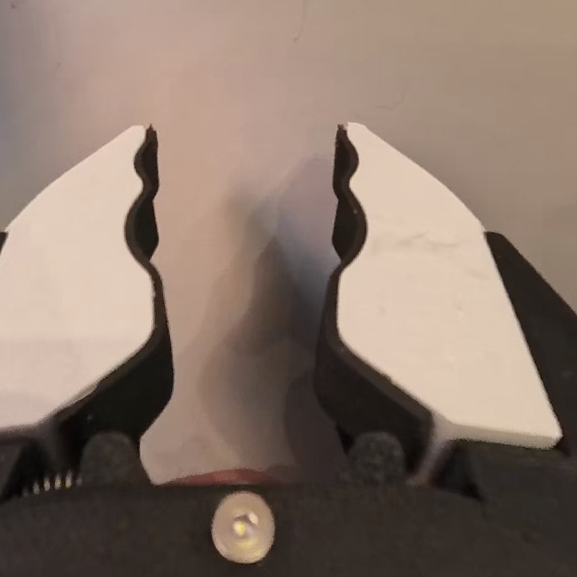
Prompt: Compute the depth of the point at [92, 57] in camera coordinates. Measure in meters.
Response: ~0.182 m.

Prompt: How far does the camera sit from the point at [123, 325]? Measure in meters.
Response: ~0.075 m.

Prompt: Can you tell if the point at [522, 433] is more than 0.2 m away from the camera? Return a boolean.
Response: False

